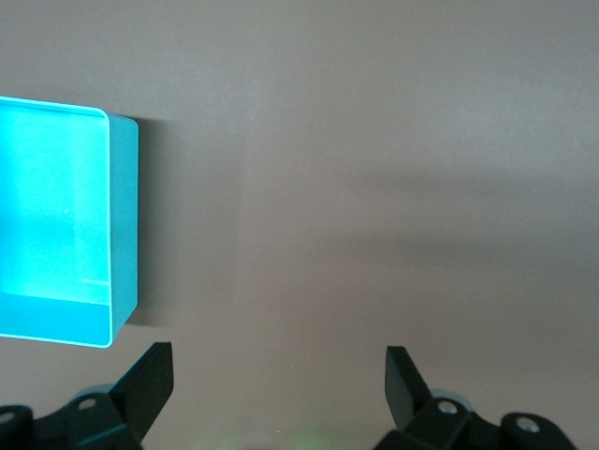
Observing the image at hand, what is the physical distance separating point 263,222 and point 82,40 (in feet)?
1.168

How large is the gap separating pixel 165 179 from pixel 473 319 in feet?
1.764

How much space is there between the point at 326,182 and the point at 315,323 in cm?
23.3

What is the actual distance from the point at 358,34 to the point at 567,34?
28.4 cm

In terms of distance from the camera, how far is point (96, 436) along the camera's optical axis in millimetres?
88

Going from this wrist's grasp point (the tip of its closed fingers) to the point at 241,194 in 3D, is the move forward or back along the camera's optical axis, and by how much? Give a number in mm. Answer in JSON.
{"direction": "forward", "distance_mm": 384}

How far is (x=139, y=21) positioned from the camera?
49.2 centimetres

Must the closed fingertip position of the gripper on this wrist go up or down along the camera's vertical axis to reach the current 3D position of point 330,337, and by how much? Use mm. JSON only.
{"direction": "down", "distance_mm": 119}

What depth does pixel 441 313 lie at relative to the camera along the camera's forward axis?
591 millimetres

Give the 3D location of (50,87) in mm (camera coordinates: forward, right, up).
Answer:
(515, -361, 202)

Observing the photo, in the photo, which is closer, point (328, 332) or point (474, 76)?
point (474, 76)

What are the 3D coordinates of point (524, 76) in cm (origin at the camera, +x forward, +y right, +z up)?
(50.4, 31.1, 21.4)

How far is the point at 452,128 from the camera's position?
52.2cm

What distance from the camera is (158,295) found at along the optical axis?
59.0 centimetres

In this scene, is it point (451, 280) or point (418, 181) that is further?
point (451, 280)

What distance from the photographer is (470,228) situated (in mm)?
557

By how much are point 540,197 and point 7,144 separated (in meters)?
0.803

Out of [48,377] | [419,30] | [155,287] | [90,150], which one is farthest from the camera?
[48,377]

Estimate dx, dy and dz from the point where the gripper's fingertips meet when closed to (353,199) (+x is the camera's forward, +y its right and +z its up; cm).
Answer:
(38.4, 8.7, 10.7)

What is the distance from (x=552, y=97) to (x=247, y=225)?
478 mm

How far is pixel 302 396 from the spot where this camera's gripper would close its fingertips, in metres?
0.522

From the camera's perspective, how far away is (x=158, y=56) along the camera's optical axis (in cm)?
50.3

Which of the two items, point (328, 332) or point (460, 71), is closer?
point (460, 71)

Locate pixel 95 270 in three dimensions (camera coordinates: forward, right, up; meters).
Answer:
(0.580, -0.333, -0.067)

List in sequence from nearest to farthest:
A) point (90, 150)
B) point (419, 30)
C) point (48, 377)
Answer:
point (419, 30)
point (90, 150)
point (48, 377)

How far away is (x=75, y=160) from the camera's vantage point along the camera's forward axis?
0.539 meters

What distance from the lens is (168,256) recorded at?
0.574 meters
